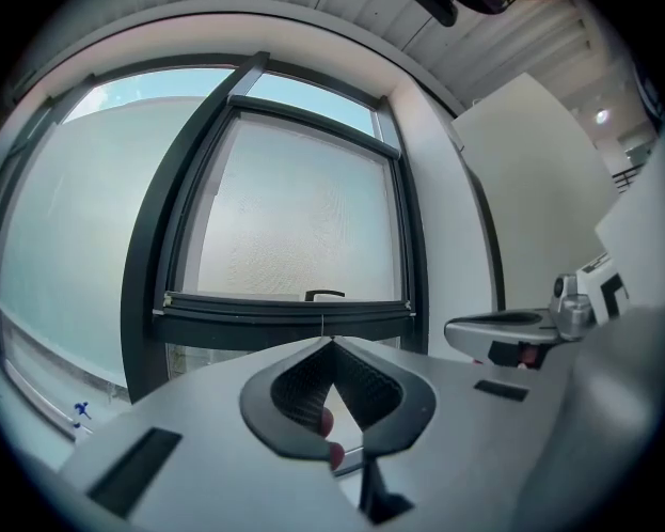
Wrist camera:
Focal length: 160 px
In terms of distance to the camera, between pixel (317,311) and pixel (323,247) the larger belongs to pixel (323,247).
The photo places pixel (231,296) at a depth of 41.5 cm.
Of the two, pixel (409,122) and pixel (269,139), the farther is pixel (409,122).
